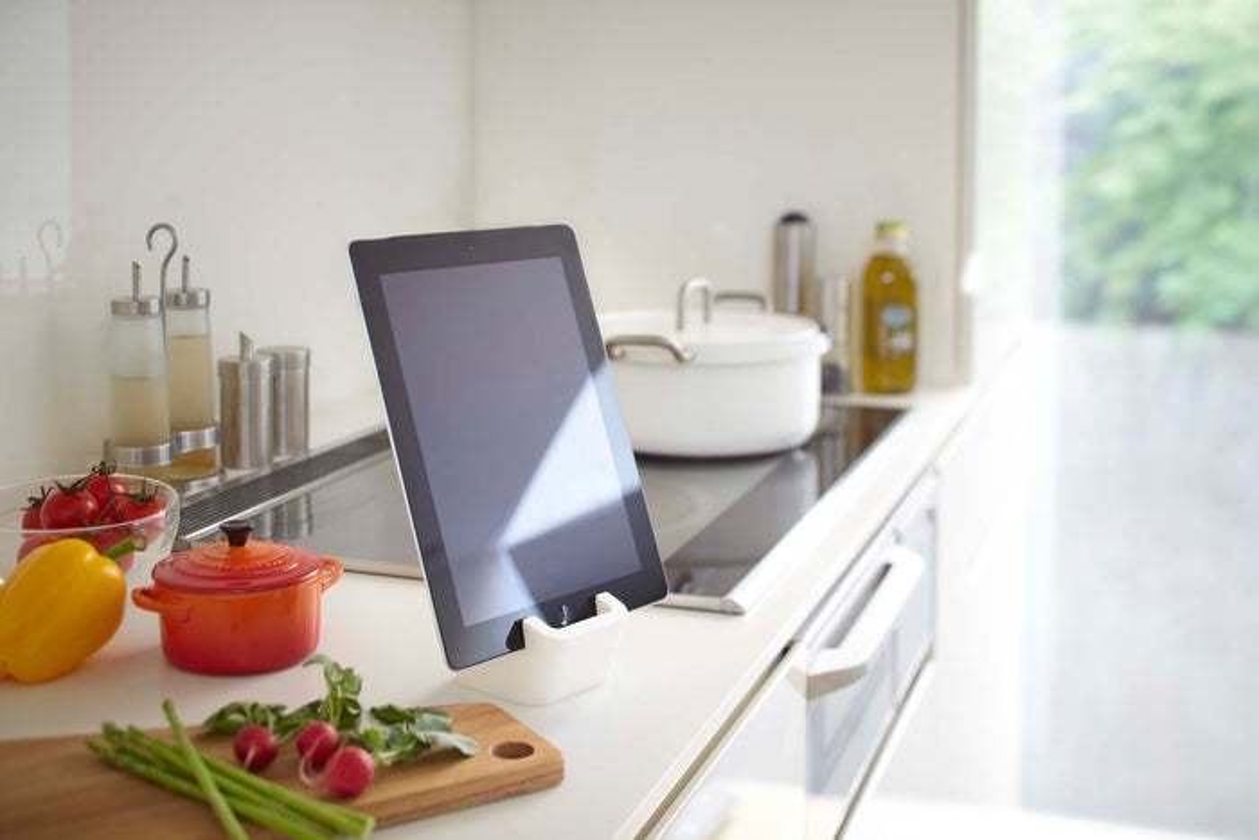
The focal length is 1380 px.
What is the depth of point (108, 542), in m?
1.02
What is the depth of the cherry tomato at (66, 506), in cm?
103.7
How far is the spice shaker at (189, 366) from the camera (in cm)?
143.8
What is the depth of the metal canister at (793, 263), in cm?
212.7
